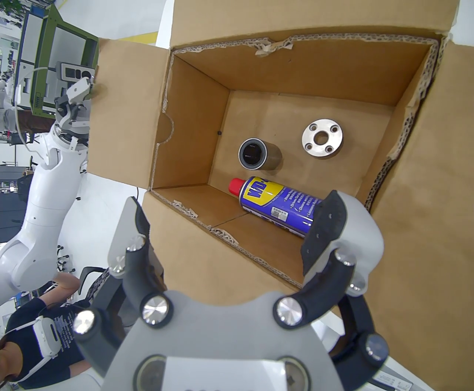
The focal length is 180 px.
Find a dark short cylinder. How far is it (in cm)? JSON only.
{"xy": [257, 154], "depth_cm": 30.2}
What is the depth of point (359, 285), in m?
0.070
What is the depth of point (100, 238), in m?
2.294
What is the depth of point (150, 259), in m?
0.081
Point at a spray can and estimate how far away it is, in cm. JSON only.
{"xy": [275, 203], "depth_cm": 27.7}
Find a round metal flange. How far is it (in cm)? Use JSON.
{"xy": [321, 139], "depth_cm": 27.9}
